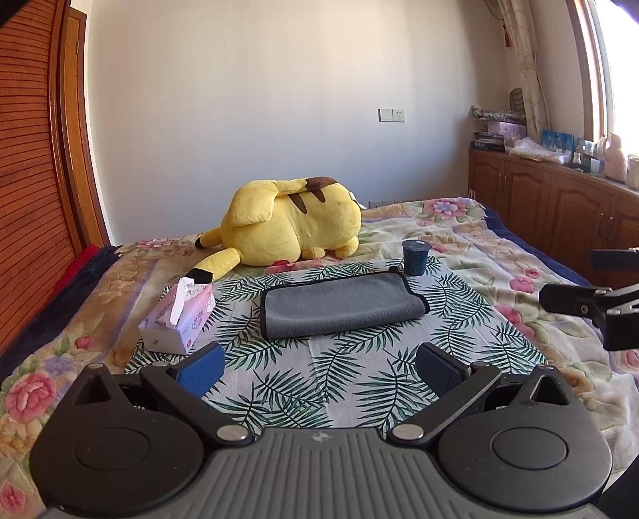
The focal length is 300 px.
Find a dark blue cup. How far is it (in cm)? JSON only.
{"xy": [415, 258], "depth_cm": 60.2}
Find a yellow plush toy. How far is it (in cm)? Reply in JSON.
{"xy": [288, 224], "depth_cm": 72.9}
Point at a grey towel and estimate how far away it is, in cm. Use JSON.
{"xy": [340, 306], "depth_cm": 51.7}
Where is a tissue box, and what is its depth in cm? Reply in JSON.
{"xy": [180, 319], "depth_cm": 42.5}
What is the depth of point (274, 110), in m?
1.437
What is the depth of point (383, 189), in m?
1.733
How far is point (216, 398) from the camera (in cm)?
34.4
